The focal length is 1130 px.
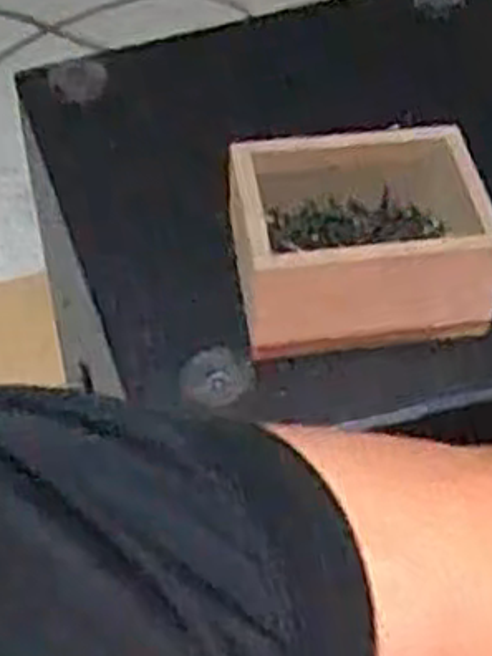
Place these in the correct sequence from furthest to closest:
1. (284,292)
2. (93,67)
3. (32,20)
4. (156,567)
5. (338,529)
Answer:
(32,20) → (93,67) → (284,292) → (338,529) → (156,567)

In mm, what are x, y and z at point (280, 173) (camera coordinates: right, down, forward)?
(20, -91, 657)

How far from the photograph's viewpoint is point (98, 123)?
80.6 centimetres

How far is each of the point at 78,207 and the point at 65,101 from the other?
0.077m

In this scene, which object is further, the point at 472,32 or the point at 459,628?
the point at 472,32

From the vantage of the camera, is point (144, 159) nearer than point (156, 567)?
No

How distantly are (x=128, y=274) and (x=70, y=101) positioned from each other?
0.455 ft

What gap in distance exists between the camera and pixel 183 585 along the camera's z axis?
9.31 inches

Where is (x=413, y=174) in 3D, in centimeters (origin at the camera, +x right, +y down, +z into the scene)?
(10.0, -9.1, 66.3)

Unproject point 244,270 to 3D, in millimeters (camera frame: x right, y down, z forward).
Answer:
(-1, -29, 573)

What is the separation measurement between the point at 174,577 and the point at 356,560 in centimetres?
4.7

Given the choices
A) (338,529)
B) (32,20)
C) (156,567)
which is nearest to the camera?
(156,567)

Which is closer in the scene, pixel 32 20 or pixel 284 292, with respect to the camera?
pixel 284 292

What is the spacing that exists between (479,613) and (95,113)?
23.58 inches

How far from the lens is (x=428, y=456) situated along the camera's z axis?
29.8cm

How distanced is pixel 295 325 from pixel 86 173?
0.859 feet

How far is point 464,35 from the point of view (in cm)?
85.1

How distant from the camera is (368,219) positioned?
673 millimetres

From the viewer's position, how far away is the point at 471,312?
24.35 inches

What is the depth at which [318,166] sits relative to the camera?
655mm

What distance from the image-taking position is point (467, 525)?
278 mm

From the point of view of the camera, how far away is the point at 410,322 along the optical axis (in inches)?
24.63

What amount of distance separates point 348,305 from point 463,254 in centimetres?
6.9
